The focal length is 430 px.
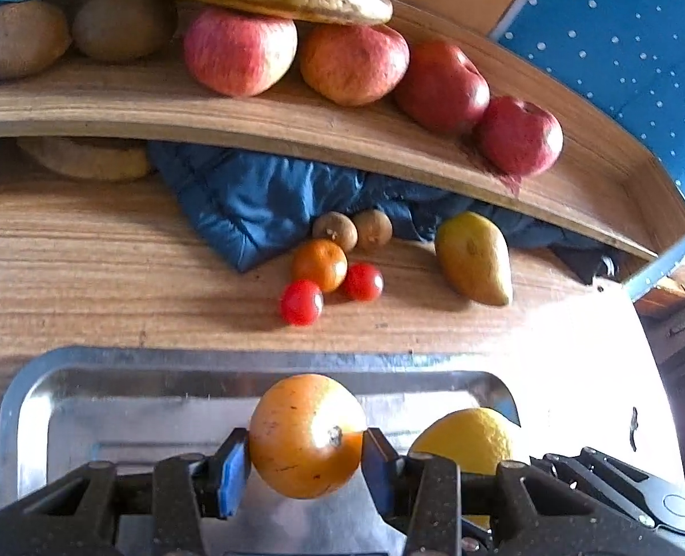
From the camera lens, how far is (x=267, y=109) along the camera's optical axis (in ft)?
0.758

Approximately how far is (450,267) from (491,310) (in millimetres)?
58

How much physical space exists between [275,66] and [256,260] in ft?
0.370

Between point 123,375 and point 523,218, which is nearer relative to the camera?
point 123,375

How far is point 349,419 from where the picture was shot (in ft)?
0.462

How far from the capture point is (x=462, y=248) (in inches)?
10.95

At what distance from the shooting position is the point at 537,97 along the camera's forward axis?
335 millimetres

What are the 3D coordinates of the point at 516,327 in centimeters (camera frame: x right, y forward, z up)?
(14.1, 31.9, -3.6)

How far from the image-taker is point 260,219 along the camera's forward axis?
0.819 ft

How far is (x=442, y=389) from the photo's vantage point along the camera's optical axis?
0.251 m

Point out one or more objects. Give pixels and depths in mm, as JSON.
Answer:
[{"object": "metal tray", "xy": [74, 398], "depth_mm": 163}]

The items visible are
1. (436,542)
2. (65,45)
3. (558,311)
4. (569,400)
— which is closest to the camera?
(436,542)

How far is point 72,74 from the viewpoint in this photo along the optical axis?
19.1 centimetres

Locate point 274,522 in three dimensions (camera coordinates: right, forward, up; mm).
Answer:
(-31, 173, -114)

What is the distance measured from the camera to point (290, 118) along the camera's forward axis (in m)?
0.235

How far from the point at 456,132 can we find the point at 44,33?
270mm

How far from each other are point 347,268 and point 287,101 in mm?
110

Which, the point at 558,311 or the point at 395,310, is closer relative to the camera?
the point at 395,310
